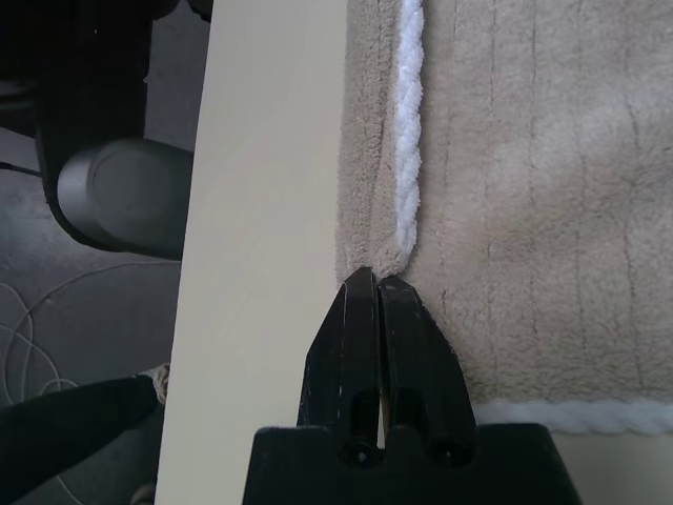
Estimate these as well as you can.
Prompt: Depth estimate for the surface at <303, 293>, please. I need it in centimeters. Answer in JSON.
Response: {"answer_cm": 15.8}

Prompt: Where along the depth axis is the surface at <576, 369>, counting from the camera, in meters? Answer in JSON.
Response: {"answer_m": 0.116}

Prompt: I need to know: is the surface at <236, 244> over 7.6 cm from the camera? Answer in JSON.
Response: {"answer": true}

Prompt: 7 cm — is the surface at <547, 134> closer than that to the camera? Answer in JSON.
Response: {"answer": false}

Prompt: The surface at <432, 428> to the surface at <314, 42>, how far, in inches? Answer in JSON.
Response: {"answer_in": 6.0}

